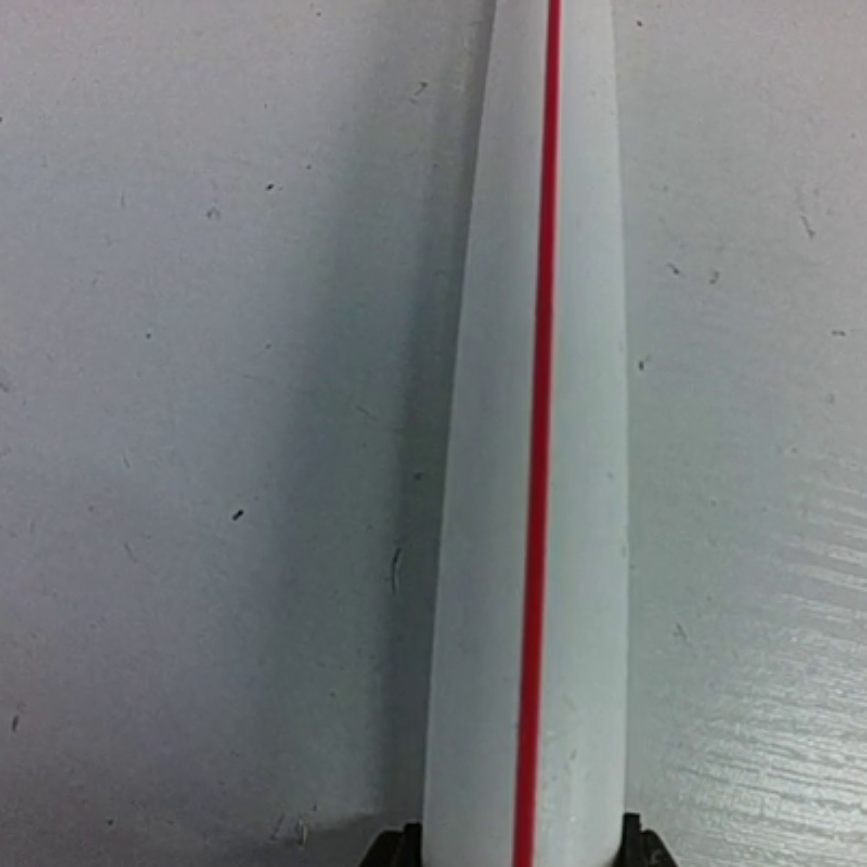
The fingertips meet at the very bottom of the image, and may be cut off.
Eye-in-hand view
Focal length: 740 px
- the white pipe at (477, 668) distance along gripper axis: 0.02 meters
